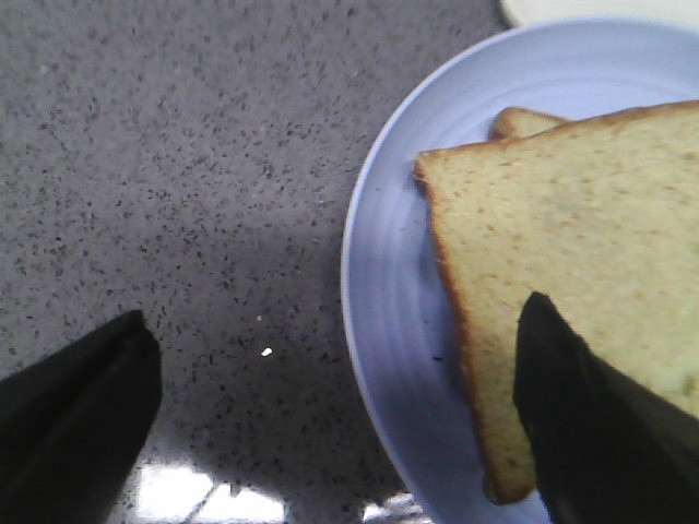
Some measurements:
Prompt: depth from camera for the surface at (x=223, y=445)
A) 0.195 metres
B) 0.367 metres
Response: A

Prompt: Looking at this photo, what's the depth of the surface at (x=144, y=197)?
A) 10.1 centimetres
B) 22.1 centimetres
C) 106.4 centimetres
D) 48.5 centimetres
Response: B

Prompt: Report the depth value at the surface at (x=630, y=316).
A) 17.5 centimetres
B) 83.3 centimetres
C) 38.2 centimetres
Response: A

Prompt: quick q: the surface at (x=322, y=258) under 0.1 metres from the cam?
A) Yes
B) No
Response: B

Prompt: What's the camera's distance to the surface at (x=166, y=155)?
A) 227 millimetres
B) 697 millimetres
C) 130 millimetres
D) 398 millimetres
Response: A

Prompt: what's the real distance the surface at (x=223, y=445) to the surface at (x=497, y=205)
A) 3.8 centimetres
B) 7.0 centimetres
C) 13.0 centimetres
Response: C

